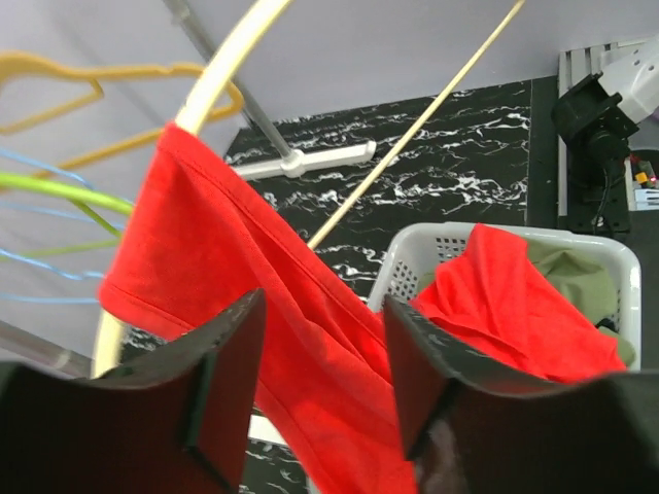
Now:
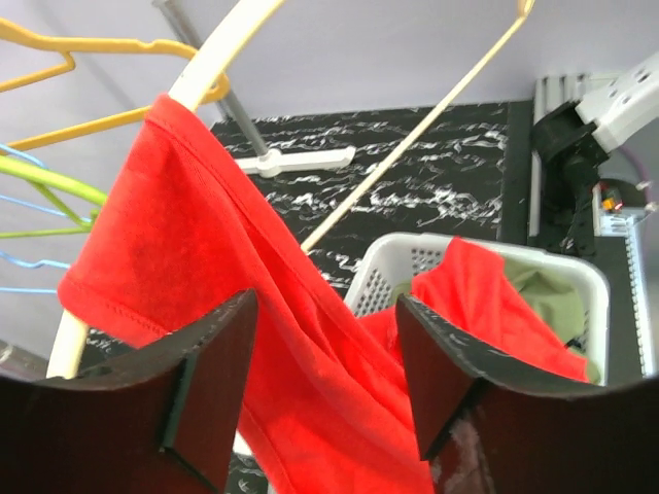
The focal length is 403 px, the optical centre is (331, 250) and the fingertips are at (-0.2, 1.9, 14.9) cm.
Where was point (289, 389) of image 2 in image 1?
[305, 374]
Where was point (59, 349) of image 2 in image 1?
[102, 348]
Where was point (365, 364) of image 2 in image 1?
[376, 347]
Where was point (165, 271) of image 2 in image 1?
[184, 273]
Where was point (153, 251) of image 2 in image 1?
[173, 257]
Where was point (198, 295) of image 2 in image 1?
[215, 293]
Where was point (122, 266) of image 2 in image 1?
[147, 270]
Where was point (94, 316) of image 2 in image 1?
[128, 315]
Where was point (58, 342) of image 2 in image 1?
[100, 342]
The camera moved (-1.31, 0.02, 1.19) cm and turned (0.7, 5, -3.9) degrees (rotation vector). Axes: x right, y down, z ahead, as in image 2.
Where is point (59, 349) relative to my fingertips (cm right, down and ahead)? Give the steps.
Match in image 1: (102, 348)
Lens distortion: small
Corrected for the turn = (102, 348) rotated by (-0.7, -5, 3.9) degrees = (45, 341)
Disparity in x = 45 - 59 = -14 px
Pixels from centre = 45 - 331 = -286 px
Depth = (focal length · move right - pixels from centre · move ahead) / disparity = (403 · (-1.31) - (-286) · 1.19) / (-14) = (-527.93 - (-340.34)) / (-14) = -187.59 / (-14) = 13.4 cm
Right of the camera ≈ -9.2 cm
Down from the camera ≈ 3.3 cm
Offset = (right, down, depth) - fingertips = (-9.2, 3.3, 13.4) - (-0.2, 1.9, 14.9) = (-9.0, 1.4, -1.5) cm
If I closed now, would that point be between the fingertips? no
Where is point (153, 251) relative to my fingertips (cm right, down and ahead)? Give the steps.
Match in image 1: (173, 257)
Lens distortion: small
Corrected for the turn = (173, 257) rotated by (-0.7, -5, 3.9) degrees = (131, 250)
Disparity in x = 131 - 153 = -22 px
Pixels from centre = 131 - 331 = -200 px
Depth = (focal length · move right - pixels from centre · move ahead) / disparity = (403 · (-1.31) - (-200) · 1.19) / (-22) = (-527.93 - (-238)) / (-22) = -289.93 / (-22) = 13.2 cm
Right of the camera = (x - centre x) · depth / focal length = (153 - 331) · 13.2 / 403 = -5.8 cm
Down from the camera = (y - centre y) · depth / focal length = (251 - 250) · 13.2 / 403 = 0.0 cm
Offset = (right, down, depth) - fingertips = (-5.8, 0.0, 13.2) - (-0.2, 1.9, 14.9) = (-5.6, -1.9, -1.7) cm
If I closed now, would that point be between the fingertips? no
